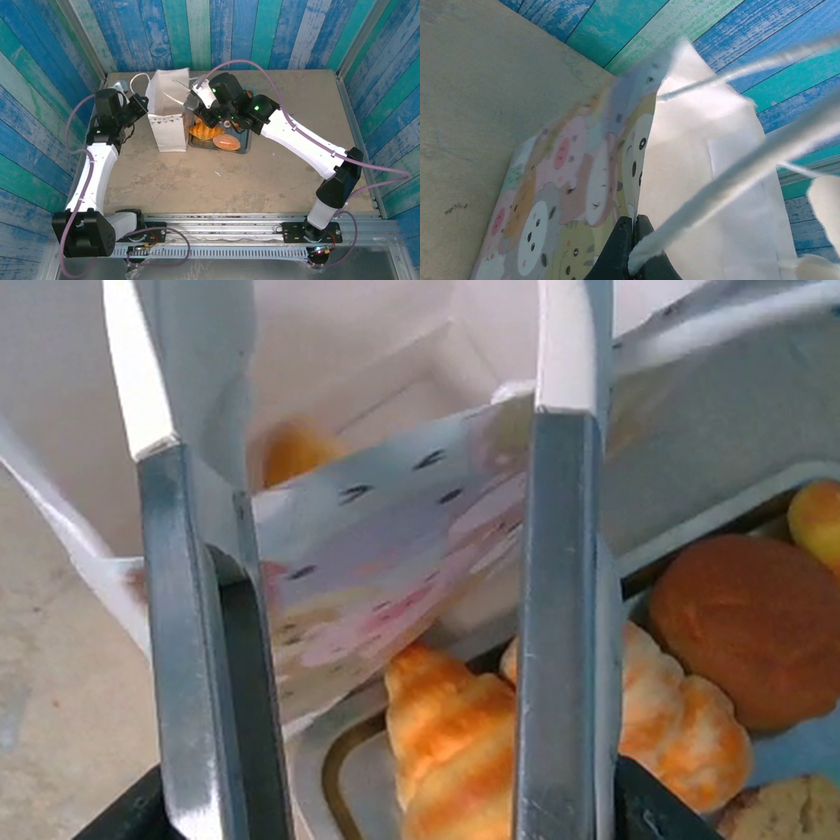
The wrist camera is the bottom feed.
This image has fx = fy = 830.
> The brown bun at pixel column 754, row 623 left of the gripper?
nope
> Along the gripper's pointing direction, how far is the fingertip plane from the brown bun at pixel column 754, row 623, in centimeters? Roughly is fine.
Something like 24 centimeters.
